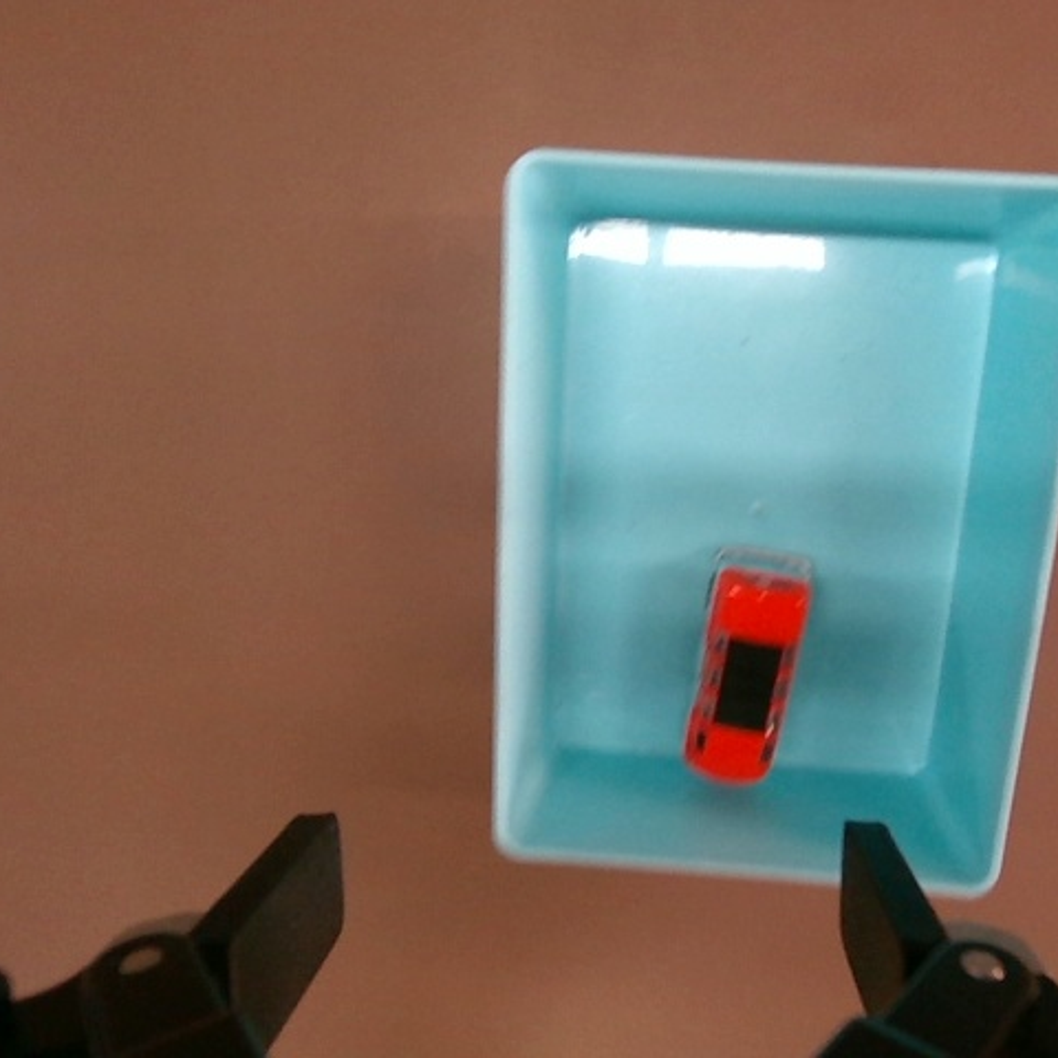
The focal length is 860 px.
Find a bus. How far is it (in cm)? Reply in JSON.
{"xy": [748, 675], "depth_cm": 43.5}
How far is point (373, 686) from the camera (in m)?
0.505
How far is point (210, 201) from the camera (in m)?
0.453
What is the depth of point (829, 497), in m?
0.466
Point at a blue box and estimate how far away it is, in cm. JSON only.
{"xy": [1045, 488], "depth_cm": 37.0}
